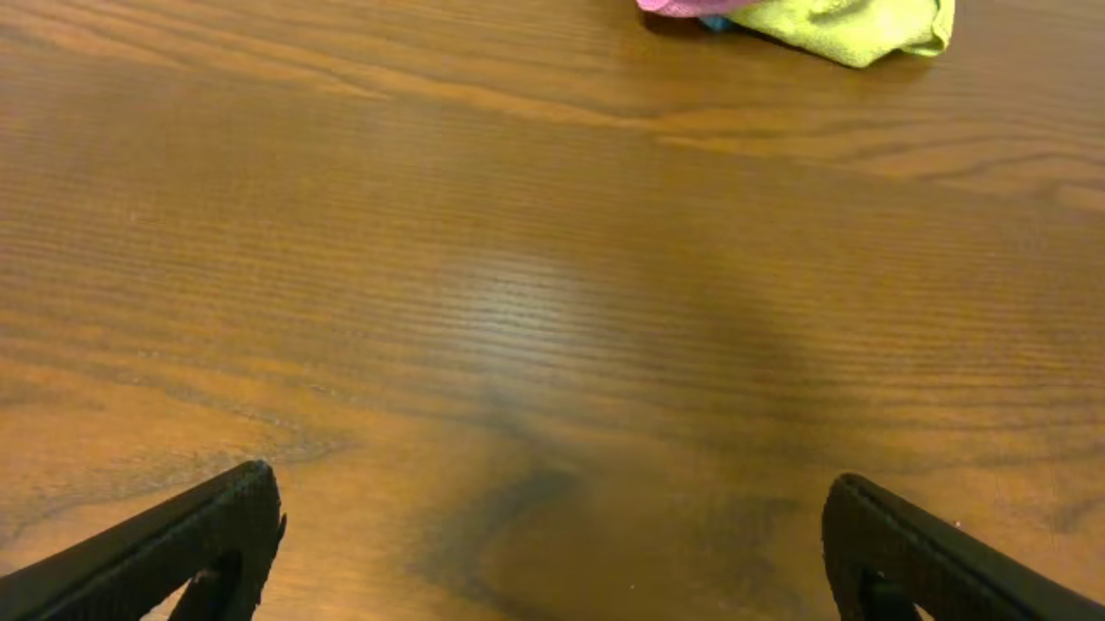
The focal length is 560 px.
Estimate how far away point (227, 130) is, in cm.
26.2
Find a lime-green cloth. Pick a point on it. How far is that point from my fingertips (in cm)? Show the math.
Where the fingertips would meet: pixel (546, 513), depth ≈ 9.5 cm
Lime-green cloth: pixel (850, 31), depth ≈ 32.6 cm
Ahead = object depth − fingertip depth = 32.6 − 9.5 = 23.1 cm
Right of the fingertips ≈ 17.8 cm
Down from the fingertips ≈ -19.7 cm
Total distance = √(ahead² + right² + down²) = √(23.1² + 17.8² + (-19.7)²) = 35.2 cm
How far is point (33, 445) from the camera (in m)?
0.181
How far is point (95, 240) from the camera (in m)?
0.224
